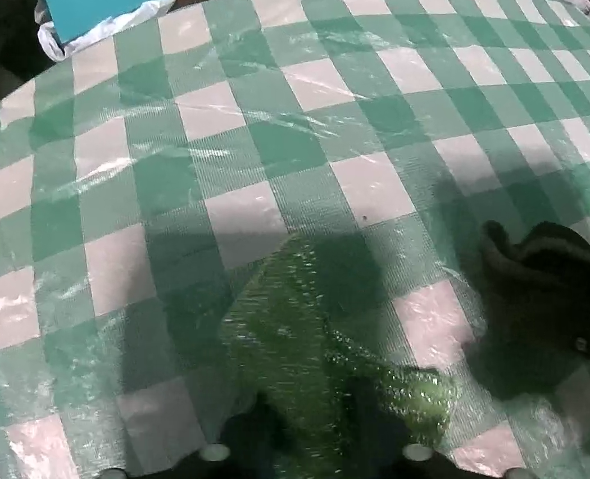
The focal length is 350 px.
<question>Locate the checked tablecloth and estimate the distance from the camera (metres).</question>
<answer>[258, 89], 0.171 m</answer>
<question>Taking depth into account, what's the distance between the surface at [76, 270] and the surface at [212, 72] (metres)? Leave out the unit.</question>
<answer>0.123</answer>
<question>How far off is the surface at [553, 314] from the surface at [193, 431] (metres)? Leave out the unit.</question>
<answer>0.140</answer>
